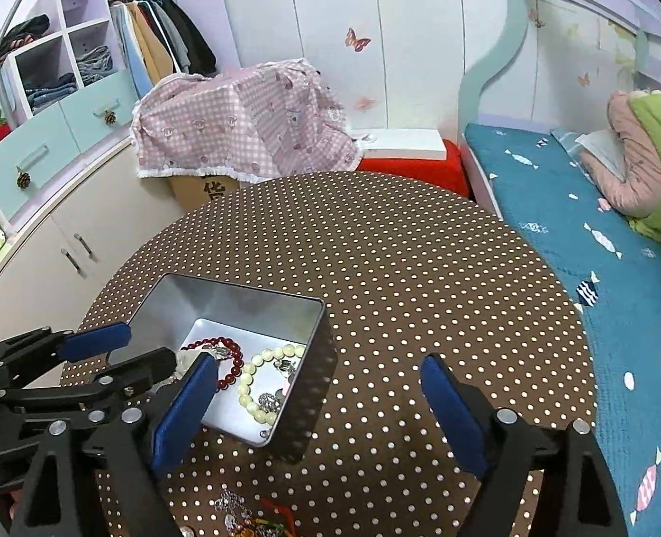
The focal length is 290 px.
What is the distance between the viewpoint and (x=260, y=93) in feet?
2.802

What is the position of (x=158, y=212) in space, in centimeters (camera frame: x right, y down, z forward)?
(-68.5, -23.1, 101.4)

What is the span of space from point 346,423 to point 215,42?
5.468 feet

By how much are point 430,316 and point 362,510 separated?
0.159 metres

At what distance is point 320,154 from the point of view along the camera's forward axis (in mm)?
1216

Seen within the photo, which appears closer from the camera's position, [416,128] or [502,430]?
[502,430]

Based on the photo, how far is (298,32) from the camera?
1082 mm

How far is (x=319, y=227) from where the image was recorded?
0.337 metres

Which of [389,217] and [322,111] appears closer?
[389,217]

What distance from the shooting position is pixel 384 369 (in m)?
0.206

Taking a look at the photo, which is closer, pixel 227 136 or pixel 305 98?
pixel 227 136

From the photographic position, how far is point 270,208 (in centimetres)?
38.0

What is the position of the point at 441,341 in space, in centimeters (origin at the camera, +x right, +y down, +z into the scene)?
(8.8, 5.7, 21.4)

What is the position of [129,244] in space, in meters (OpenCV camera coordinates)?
(-0.732, -0.095, 0.883)

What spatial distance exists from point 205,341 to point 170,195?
1.066 m

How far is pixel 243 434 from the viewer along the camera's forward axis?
18.0 centimetres

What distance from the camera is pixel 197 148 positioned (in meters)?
0.884

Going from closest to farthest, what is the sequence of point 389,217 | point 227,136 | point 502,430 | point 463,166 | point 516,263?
point 502,430 < point 516,263 < point 389,217 < point 227,136 < point 463,166

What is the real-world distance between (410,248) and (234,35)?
1.543 meters

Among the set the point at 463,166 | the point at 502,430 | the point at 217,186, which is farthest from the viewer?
the point at 463,166

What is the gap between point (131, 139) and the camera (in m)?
0.833

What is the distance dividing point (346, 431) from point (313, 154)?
120.7 centimetres

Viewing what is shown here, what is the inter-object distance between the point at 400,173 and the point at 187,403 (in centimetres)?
128.5
